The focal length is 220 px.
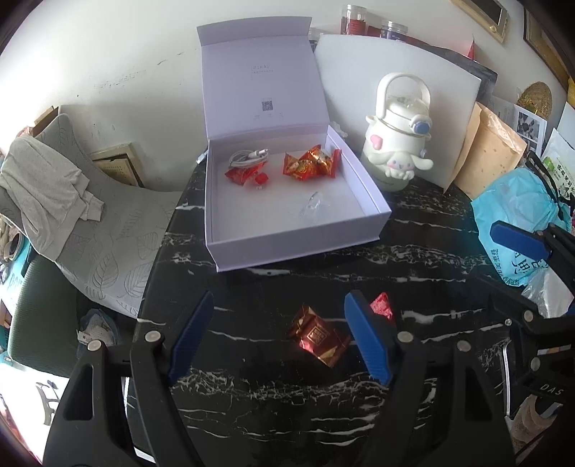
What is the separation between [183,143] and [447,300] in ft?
2.744

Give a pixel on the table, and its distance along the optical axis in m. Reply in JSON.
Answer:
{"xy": [413, 259], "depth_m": 0.272}

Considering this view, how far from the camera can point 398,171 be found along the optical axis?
0.914ft

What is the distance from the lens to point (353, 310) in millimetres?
103

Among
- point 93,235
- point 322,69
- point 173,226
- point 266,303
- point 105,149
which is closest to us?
point 266,303

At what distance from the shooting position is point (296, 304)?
0.244 metres

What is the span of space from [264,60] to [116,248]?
0.704m

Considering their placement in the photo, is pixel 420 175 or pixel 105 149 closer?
pixel 420 175

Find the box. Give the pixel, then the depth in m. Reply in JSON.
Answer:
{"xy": [288, 241], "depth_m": 0.247}

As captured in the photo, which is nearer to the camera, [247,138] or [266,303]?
[266,303]

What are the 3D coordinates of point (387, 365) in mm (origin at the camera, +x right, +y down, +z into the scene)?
(39, 49, 62)

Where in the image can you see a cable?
(249, 157)

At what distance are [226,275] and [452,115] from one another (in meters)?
0.461

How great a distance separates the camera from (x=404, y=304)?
0.236 metres

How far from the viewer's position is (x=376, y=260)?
0.274m

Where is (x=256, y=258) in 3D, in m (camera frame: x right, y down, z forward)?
(-0.028, 0.033, 0.262)

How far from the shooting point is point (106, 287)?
0.521 meters

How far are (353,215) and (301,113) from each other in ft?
0.678

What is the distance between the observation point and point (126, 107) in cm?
54.8

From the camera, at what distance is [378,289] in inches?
9.84

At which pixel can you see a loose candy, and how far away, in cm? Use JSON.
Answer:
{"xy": [319, 336], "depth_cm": 21.0}
